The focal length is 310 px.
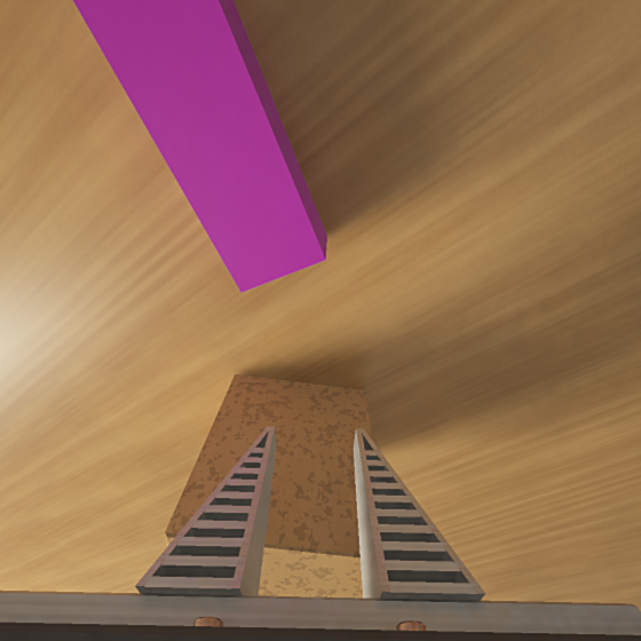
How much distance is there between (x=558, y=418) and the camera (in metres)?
0.170

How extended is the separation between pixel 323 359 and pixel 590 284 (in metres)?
0.122

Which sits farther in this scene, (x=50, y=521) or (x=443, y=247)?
(x=50, y=521)

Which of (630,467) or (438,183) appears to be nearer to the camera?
(438,183)

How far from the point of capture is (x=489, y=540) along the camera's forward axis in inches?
9.13

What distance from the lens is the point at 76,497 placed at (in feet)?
0.737

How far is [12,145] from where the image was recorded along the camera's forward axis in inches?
4.50

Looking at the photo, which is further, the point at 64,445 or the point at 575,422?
the point at 64,445

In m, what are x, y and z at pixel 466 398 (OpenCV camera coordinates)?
(0.079, 0.042, 0.165)

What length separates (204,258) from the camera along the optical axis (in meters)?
0.133

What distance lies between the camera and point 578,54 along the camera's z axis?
9.6cm

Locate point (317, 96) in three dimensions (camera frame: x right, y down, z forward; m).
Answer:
(-0.001, -0.076, 0.104)

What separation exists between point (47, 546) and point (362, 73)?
40.2 centimetres

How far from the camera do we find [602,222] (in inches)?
4.71

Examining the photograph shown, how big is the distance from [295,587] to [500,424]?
0.133 metres

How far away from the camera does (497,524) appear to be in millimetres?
221

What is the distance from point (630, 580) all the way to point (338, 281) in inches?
14.14
